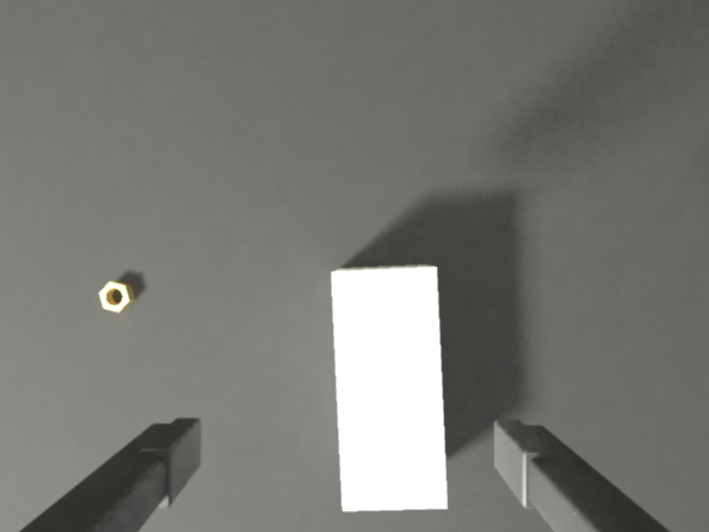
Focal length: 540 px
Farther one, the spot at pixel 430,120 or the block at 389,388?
the spot at pixel 430,120
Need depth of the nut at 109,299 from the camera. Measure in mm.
260 mm
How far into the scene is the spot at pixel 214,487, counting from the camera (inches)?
10.4 in
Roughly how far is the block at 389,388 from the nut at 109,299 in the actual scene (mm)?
144 mm
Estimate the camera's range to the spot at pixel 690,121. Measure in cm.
25.0 cm
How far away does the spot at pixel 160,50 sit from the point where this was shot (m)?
0.260 m
